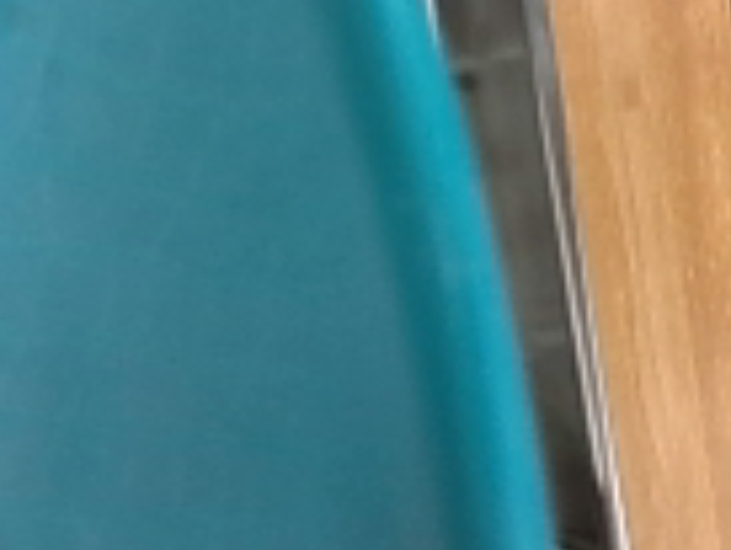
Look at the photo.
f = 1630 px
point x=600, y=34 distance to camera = 51.7 centimetres
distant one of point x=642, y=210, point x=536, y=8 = Point x=642, y=210
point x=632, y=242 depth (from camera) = 53.6 centimetres
